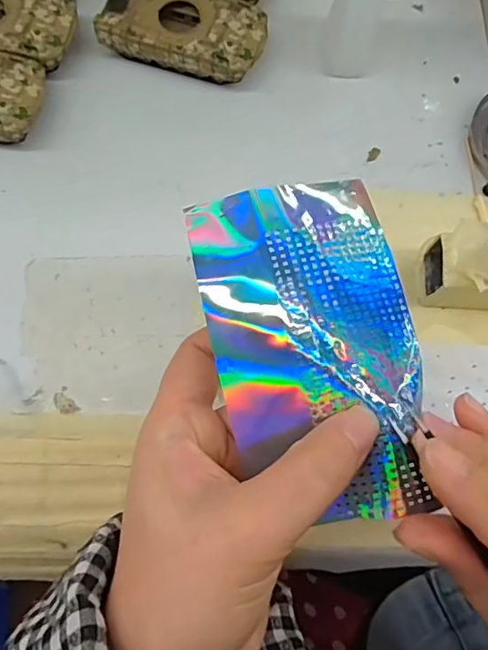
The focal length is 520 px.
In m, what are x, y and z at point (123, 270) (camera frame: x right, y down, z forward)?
(-0.066, -0.030, 0.287)

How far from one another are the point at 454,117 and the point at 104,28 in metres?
0.218

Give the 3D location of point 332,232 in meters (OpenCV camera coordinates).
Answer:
(0.033, -0.034, 0.194)

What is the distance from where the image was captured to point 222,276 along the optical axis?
187mm

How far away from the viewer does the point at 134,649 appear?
15.6cm

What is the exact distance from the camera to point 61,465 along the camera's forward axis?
0.837ft

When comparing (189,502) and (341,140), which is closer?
(189,502)

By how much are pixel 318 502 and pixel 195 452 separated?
0.046m

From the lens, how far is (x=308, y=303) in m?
0.185

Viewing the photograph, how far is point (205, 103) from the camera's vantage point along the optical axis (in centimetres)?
31.9

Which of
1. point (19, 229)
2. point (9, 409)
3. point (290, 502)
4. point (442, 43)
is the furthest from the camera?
point (442, 43)

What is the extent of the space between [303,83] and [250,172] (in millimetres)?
69

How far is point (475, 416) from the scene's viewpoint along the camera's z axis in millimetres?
185

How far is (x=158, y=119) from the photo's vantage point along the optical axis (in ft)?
1.034

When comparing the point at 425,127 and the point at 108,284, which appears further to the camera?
the point at 425,127

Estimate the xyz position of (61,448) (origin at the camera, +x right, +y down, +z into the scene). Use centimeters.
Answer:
(-9.0, 6.1, 25.8)

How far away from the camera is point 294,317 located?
184 millimetres

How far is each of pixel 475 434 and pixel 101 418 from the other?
0.573 feet

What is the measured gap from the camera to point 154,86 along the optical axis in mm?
319

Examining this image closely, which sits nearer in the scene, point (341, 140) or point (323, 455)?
point (323, 455)

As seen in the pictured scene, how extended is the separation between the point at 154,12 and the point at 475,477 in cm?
30.0

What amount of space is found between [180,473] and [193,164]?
0.653 feet

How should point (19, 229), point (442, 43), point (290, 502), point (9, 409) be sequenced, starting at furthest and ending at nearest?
point (442, 43), point (19, 229), point (9, 409), point (290, 502)
